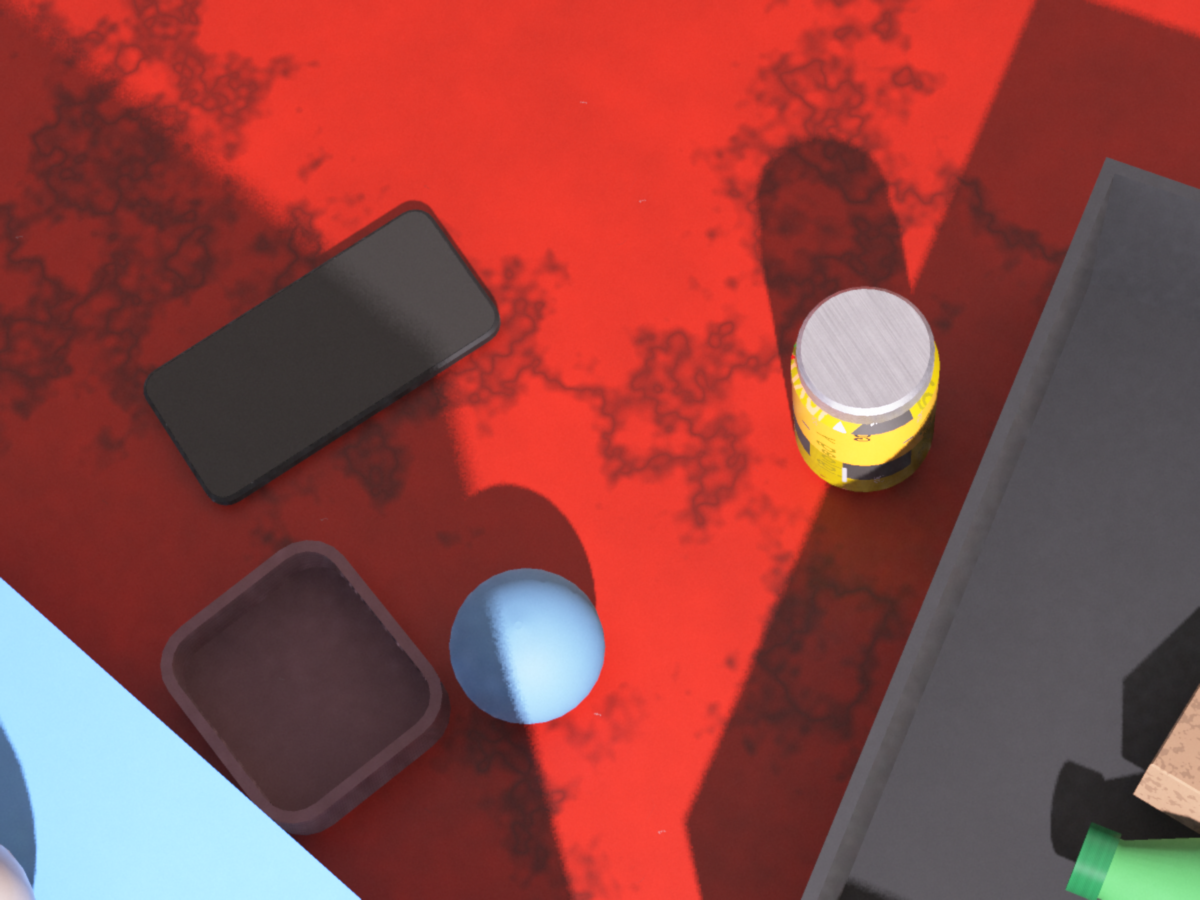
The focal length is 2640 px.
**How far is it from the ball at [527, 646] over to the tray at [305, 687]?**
12.3 cm

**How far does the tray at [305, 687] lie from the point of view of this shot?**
116.6 cm

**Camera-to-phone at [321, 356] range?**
121.2 cm

